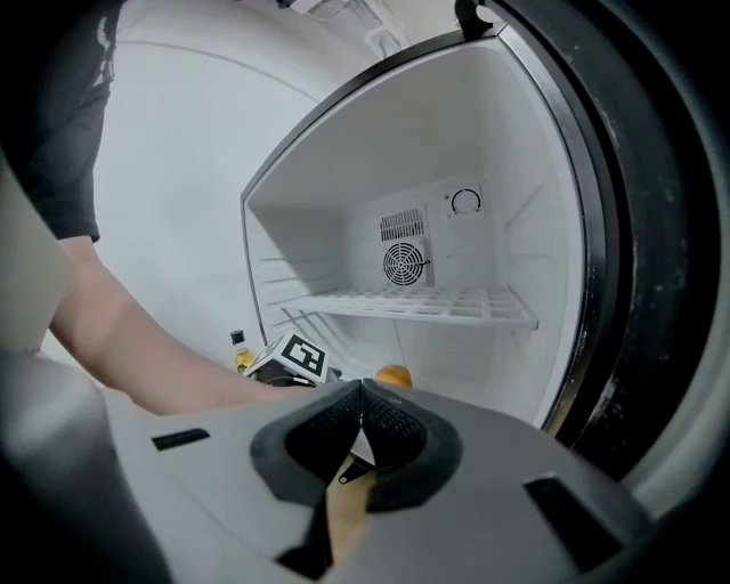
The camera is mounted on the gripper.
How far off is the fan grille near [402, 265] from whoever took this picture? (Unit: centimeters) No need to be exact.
30 centimeters.
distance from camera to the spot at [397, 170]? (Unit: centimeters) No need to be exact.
21 centimeters.
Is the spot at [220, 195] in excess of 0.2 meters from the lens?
Yes.
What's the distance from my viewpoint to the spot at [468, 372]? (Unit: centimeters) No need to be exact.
27 centimeters.
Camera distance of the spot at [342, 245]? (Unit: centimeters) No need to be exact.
38 centimeters.
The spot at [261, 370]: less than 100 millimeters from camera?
No.
